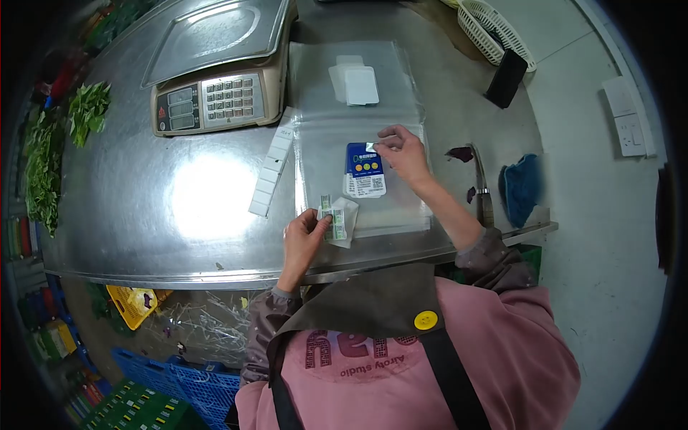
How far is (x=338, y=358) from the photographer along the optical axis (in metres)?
0.186

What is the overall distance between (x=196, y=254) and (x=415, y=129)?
54.0cm

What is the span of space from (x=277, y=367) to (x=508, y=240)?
538 mm

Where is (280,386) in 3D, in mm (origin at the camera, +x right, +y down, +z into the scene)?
(-63, 186, 187)

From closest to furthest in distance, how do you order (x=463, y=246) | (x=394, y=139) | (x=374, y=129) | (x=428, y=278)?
(x=428, y=278) → (x=463, y=246) → (x=394, y=139) → (x=374, y=129)

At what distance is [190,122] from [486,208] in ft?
2.204

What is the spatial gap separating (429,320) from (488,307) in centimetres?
7.8

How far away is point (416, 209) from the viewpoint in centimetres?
42.1

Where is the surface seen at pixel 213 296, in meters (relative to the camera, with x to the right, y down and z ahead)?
(-0.799, 0.492, 1.202)

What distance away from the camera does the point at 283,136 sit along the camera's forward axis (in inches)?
16.04

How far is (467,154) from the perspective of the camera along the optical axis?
0.411 metres

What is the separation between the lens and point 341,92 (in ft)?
1.311

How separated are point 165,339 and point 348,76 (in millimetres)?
2152

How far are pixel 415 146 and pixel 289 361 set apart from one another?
0.347 meters

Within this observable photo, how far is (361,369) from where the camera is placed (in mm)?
169

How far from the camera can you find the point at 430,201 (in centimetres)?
32.1

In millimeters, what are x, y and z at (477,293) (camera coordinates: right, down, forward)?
(165, 87, 209)

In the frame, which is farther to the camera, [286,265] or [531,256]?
[531,256]

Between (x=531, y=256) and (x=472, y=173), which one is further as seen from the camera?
(x=531, y=256)

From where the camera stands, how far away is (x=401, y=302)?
0.223m

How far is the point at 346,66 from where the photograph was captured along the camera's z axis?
39.8 cm

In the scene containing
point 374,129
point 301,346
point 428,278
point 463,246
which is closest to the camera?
point 301,346

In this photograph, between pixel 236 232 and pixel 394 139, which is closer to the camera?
pixel 394 139
